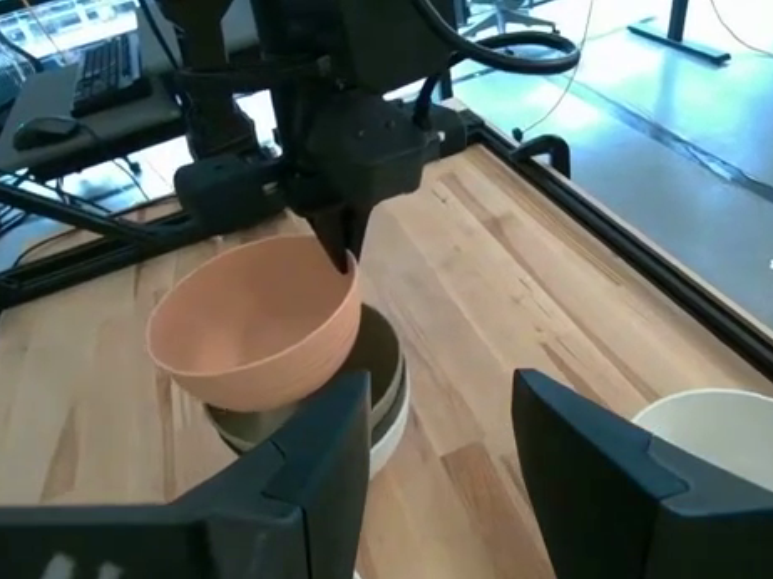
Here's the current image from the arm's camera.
**Depth estimate for the peach-orange bowl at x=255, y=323, please.
1: 17 in 2: 12 in 3: 25 in**
1

**In the photo, does the peach-orange bowl appear to the left of the hand?
1: Yes 2: No**
1

